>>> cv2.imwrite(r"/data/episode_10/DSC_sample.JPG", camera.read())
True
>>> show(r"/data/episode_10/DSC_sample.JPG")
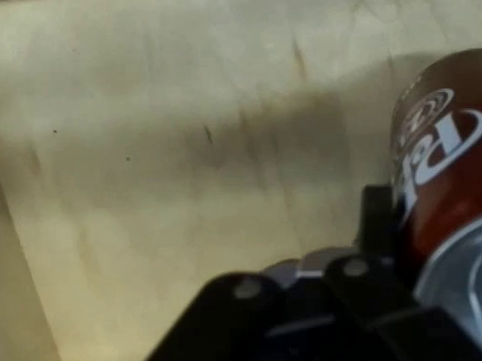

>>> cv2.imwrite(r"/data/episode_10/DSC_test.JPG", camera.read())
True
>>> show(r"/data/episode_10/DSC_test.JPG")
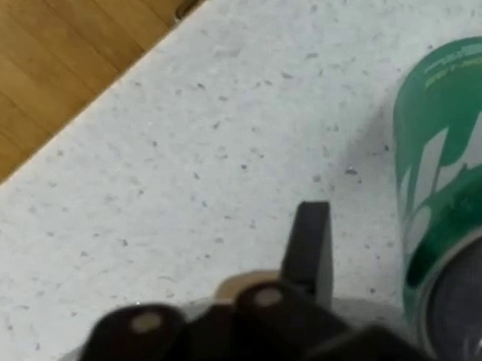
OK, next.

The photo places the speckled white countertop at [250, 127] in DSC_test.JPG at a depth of 23 centimeters.
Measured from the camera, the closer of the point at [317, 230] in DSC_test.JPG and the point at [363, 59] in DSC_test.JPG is the point at [317, 230] in DSC_test.JPG.
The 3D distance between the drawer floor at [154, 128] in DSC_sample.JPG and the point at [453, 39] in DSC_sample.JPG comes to 12 centimeters.
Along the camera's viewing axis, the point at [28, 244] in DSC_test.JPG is 26 centimeters out.
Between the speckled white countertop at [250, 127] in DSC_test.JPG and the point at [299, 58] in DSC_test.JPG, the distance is 3 centimeters.
